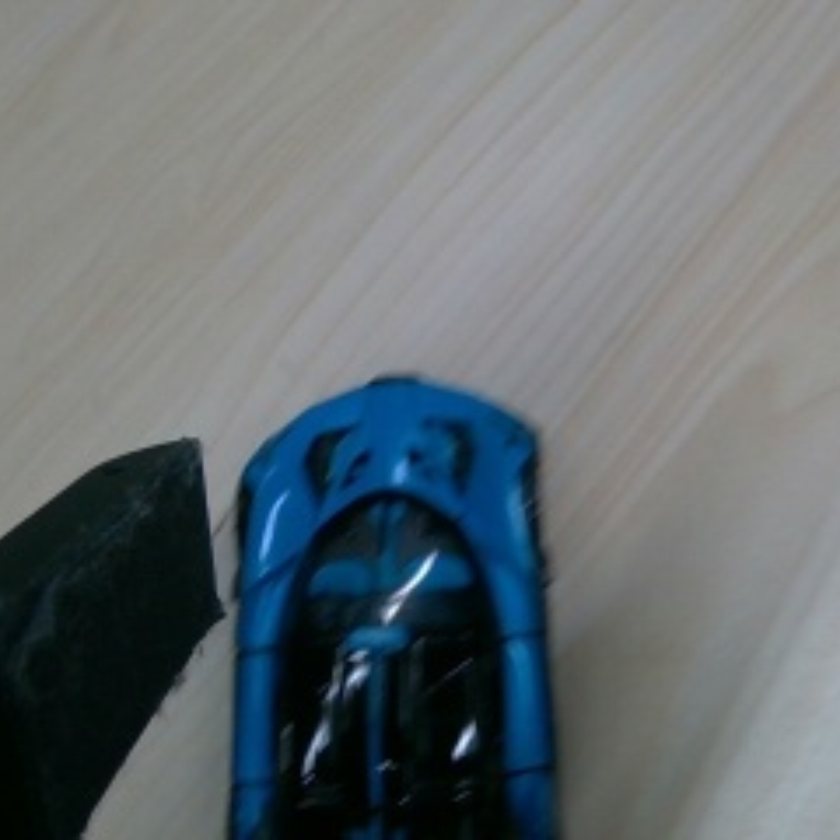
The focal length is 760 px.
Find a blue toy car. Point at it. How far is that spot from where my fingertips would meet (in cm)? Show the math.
Where the fingertips would meet: pixel (555, 463), depth ≈ 11.2 cm
Blue toy car: pixel (390, 680), depth ≈ 14.3 cm
Forward = object depth - fingertip depth = 14.3 - 11.2 = 3.1 cm
Right of the fingertips ≈ -2.8 cm
Down from the fingertips ≈ 4.3 cm
Total distance = sqrt(forward^2 + right^2 + down^2) = sqrt(3.1^2 + (-2.8)^2 + 4.3^2) = 6.0 cm
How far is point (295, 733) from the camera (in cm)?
14.4
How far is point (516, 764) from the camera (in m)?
0.141
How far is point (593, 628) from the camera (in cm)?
17.6
